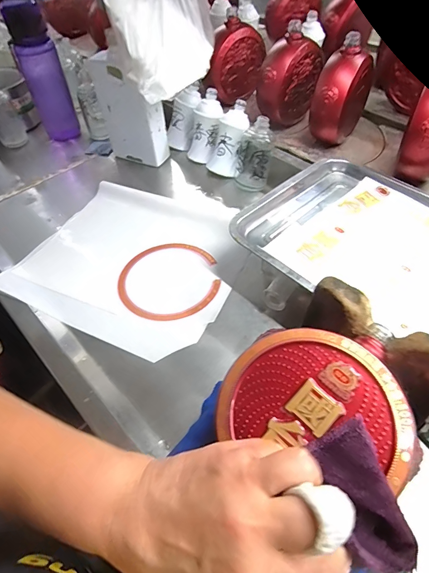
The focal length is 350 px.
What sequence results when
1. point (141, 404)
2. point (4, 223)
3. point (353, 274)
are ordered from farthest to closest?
point (4, 223), point (353, 274), point (141, 404)

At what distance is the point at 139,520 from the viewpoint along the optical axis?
0.638 feet

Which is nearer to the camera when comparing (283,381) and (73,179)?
(283,381)

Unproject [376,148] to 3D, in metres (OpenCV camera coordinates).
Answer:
(0.290, -0.247, 0.632)

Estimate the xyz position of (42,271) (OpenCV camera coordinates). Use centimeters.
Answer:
(-24.8, -2.2, 50.8)

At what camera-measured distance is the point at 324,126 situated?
58.7 centimetres

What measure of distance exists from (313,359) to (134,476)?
0.470 feet

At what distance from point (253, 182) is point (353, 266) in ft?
0.884

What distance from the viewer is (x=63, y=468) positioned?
215 mm

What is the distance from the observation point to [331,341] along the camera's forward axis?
26.2 centimetres

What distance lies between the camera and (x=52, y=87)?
72.0 cm

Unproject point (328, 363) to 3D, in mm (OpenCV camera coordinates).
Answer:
(83, 56, 255)

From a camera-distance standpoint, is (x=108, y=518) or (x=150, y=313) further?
(x=150, y=313)

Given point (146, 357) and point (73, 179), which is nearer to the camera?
point (146, 357)

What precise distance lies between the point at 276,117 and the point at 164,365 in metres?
0.498

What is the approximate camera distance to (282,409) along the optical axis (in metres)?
0.251

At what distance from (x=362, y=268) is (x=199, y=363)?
22.2 centimetres

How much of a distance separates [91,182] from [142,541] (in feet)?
2.146

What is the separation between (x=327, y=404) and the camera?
244 mm

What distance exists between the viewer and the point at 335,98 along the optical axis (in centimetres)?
55.0

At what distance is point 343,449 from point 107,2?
22.19 inches

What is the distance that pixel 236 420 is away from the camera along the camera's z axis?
0.840ft

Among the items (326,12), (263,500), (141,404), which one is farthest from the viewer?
(326,12)
